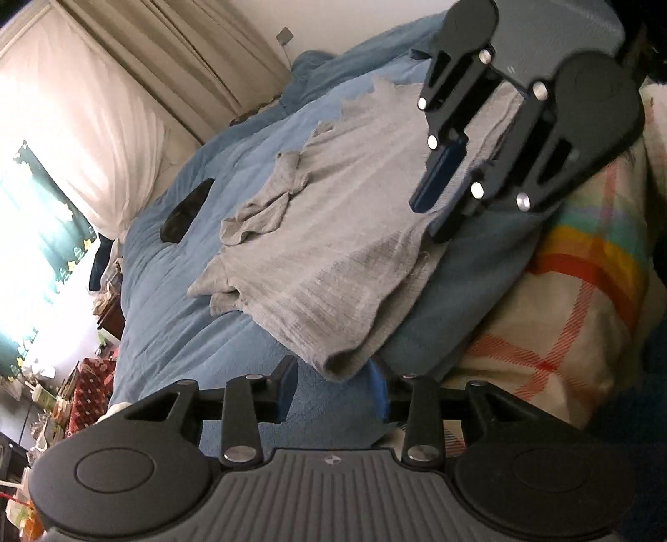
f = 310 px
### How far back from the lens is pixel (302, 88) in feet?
4.6 feet.

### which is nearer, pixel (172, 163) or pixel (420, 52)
Pixel (420, 52).

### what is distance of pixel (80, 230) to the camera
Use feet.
5.0 feet.

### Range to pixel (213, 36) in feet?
4.5 feet.

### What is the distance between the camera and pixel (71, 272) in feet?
5.2 feet.

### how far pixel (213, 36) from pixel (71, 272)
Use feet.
6.0 feet.

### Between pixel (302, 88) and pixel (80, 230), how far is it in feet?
5.4 feet.

